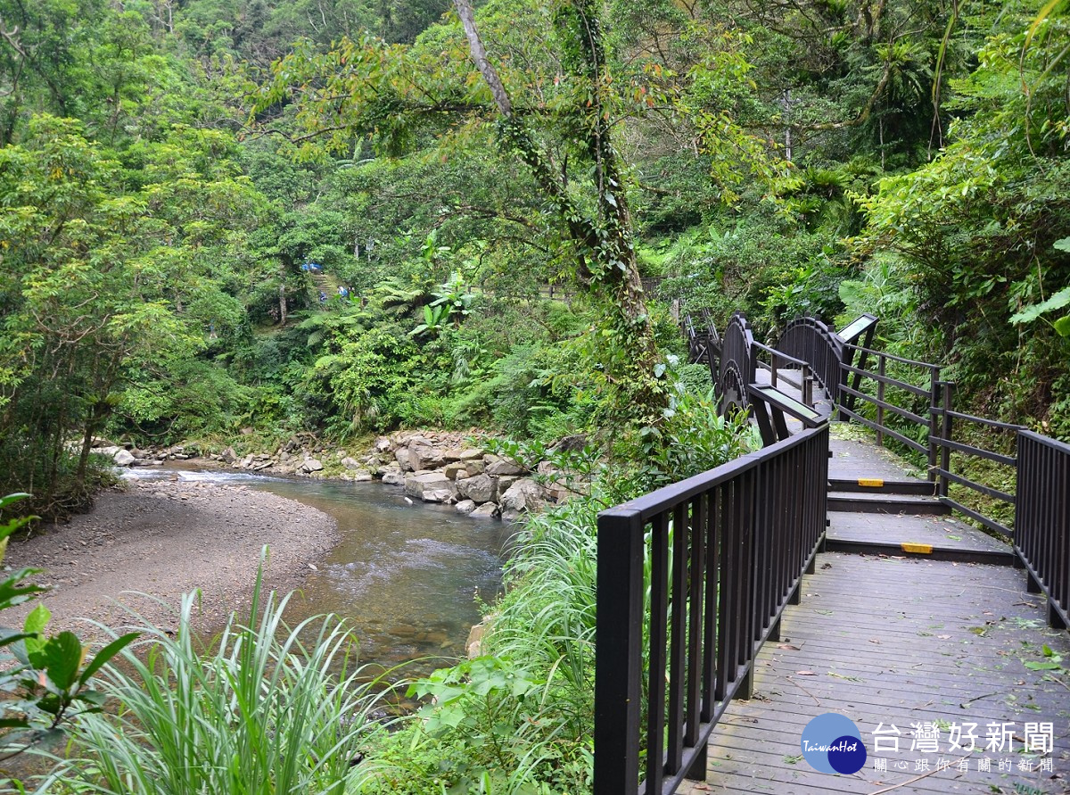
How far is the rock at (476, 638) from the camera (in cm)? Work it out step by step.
Endpoints: (486, 616), (476, 657)
Real size ~ 43.0 cm
Apparent size = sqrt((486 - 476)**2 + (657 - 616)**2) = 42 px
Focal length ~ 700 px
Distance from the camera = focal length * real size / apparent size = 700 * 43.0 / 42 = 716.7 cm
